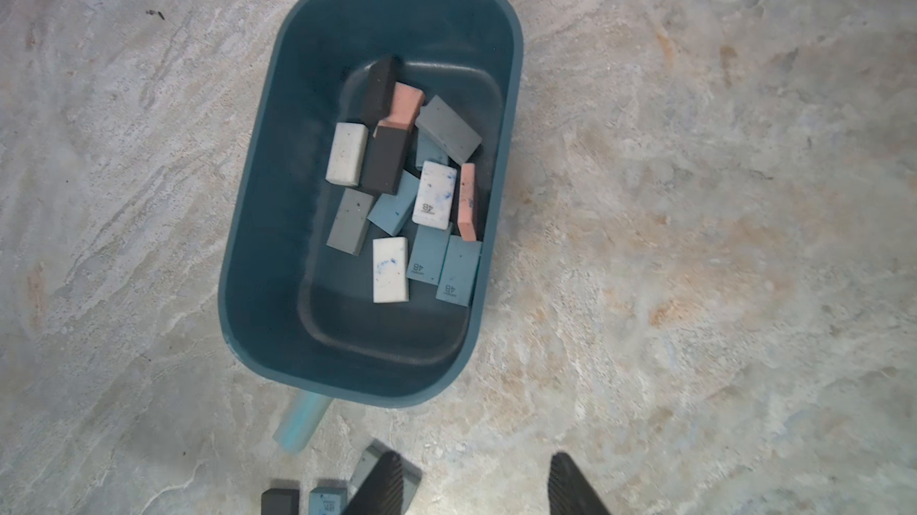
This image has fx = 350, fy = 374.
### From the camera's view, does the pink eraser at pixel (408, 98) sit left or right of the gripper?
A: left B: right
A

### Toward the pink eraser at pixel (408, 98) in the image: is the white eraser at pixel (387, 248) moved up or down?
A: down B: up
B

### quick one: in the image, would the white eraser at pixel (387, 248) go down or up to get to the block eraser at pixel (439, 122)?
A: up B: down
A

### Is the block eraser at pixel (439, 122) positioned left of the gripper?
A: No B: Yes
B

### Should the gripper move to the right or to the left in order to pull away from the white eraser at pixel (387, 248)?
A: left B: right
B

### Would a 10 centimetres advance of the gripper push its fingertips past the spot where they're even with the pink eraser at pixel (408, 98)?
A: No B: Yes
A

